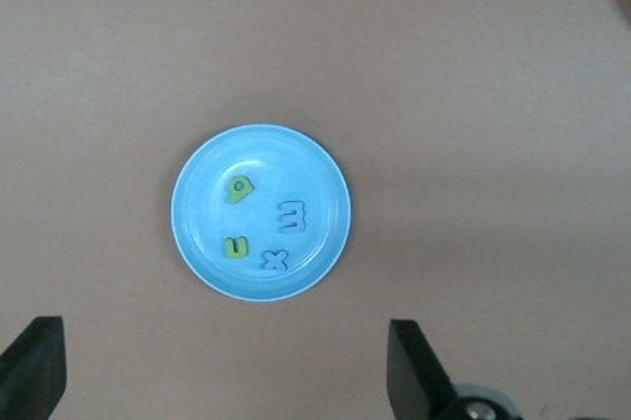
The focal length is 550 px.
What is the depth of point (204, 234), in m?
0.63
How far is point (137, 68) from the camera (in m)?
0.63
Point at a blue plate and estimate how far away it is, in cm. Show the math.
Position in the image: (261, 201)
Edges: (171, 212), (350, 212)
Apparent size = 350 - 171 = 179 px
Real size ≈ 19.9 cm
Distance = focal length * real size / apparent size = 550 * 19.9 / 179 = 61.1 cm
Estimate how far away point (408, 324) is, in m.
0.14
